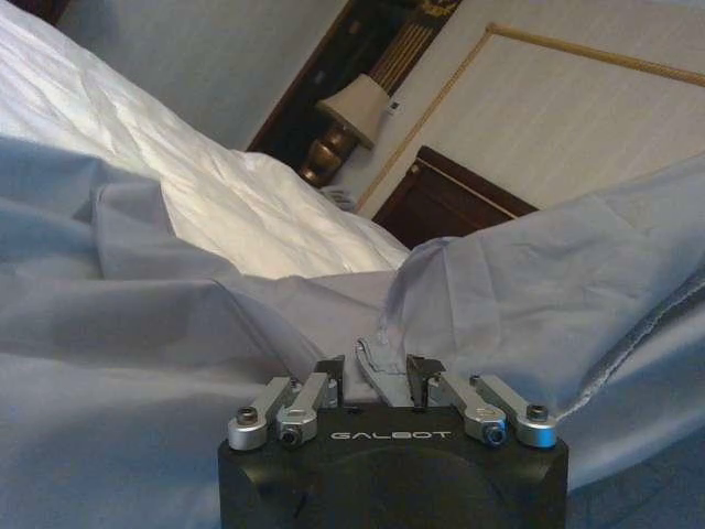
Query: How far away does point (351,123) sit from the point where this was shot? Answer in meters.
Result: 2.545 meters.
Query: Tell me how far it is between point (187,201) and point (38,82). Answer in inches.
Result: 12.5 inches.
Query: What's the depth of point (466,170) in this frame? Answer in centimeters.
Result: 226.8 centimeters.
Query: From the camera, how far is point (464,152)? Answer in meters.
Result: 2.386 meters.
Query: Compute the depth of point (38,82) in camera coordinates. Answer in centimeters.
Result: 70.5 centimeters.
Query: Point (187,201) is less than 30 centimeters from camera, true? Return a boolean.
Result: False
